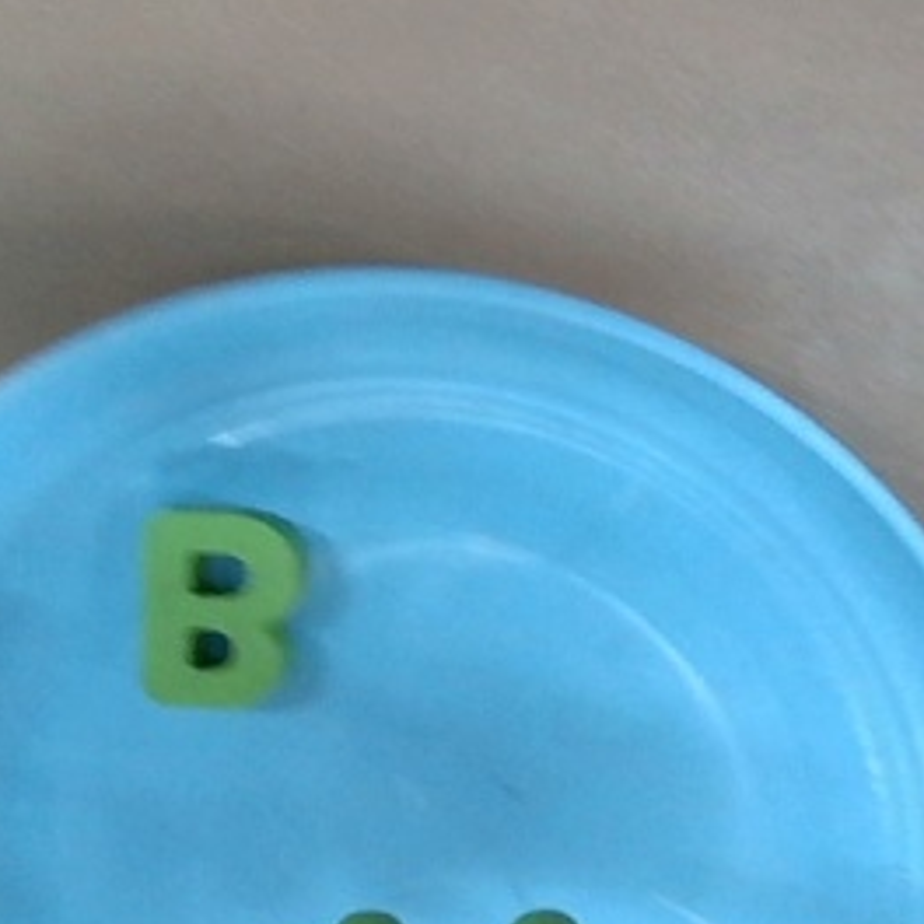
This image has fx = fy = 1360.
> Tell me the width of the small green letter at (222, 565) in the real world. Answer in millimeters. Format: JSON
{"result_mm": 22}
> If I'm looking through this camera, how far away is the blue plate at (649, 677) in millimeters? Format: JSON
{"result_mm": 209}
